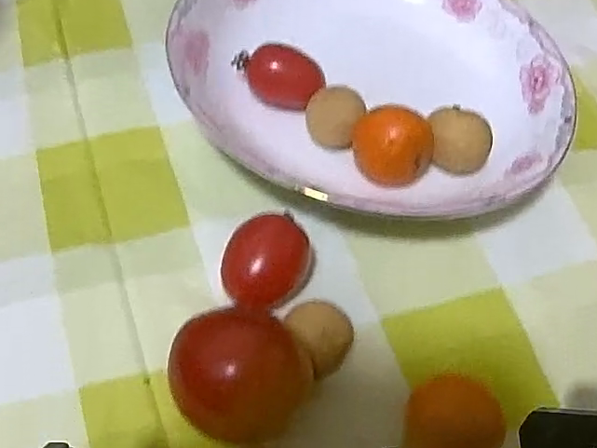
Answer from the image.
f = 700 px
1. Is the red cherry tomato at column 265, row 262's width under 1.9 centimetres?
No.
